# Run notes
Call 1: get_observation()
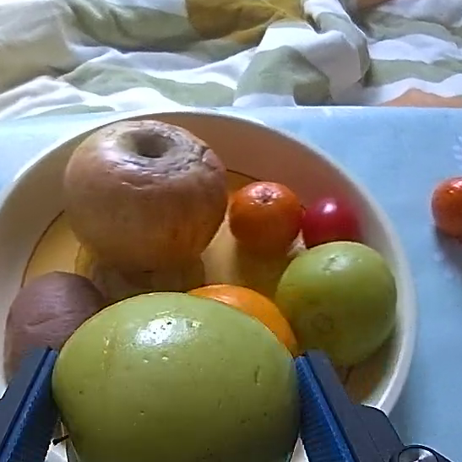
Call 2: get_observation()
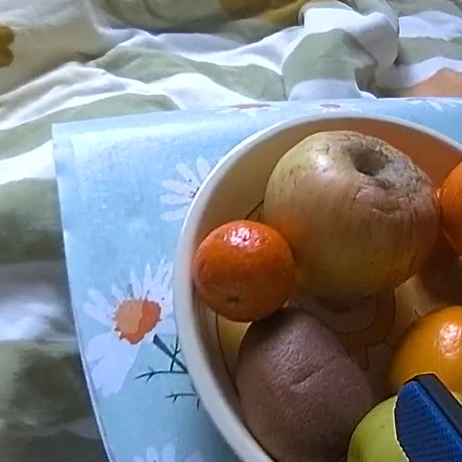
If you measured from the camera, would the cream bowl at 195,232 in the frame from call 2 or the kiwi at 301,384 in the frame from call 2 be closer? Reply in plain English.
Looks like the kiwi.

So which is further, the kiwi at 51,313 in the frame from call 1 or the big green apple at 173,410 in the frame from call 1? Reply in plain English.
Looks like the kiwi.

